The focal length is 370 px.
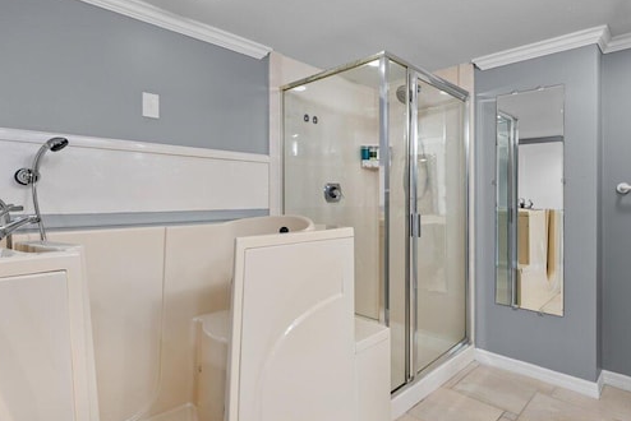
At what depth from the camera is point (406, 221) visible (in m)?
2.11

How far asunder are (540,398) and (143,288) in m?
2.24

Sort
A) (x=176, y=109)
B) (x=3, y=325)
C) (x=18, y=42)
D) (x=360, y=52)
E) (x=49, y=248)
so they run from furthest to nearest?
(x=360, y=52)
(x=176, y=109)
(x=18, y=42)
(x=49, y=248)
(x=3, y=325)

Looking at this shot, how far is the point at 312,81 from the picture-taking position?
91.4 inches

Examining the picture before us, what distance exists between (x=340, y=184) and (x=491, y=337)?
152 centimetres

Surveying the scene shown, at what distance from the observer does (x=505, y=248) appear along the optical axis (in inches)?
96.7

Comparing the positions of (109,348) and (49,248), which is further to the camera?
(109,348)

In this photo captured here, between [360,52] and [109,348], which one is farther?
[360,52]

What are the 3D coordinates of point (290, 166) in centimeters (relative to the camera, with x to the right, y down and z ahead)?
(-16, -30, 245)

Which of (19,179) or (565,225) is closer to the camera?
(19,179)

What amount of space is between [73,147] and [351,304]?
142cm

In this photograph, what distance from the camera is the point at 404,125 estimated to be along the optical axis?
209cm

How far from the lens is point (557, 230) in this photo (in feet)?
7.29

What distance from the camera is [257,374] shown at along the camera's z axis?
1.33m

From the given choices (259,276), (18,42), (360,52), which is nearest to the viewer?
(259,276)

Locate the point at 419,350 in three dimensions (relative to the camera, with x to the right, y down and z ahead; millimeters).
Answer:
(629, 835, 2212)

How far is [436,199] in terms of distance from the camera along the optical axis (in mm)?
2335

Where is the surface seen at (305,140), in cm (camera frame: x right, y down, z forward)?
(-6, -47, 244)

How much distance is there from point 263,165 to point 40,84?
1.14 meters

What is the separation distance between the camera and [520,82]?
2339 mm

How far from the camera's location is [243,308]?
4.20 ft

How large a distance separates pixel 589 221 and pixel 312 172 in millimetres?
1703

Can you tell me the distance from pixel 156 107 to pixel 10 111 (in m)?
0.57
